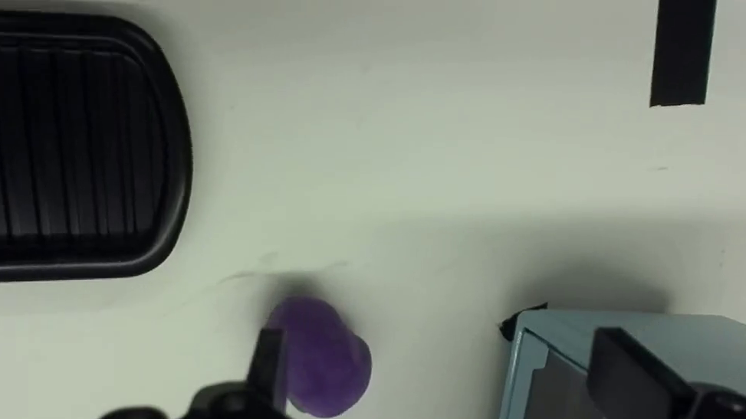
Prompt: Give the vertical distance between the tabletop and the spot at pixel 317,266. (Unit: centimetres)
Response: 0.0

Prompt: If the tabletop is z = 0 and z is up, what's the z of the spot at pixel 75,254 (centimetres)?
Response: 1.5

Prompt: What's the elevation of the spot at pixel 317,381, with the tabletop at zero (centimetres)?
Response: 6.3

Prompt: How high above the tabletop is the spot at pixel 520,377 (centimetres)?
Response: 4.4

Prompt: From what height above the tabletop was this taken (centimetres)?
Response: 38.8

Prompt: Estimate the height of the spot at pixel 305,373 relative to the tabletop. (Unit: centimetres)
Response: 6.0

